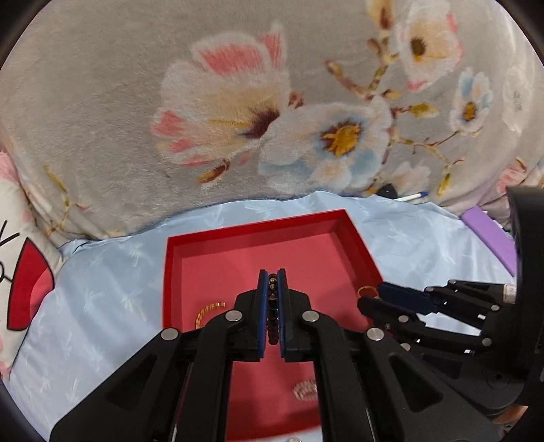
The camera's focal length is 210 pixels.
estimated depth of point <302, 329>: 7cm.
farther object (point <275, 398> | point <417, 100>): Point <417, 100>.
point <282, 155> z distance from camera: 29cm.
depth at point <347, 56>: 18cm.
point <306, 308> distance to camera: 9cm.
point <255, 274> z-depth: 26cm.
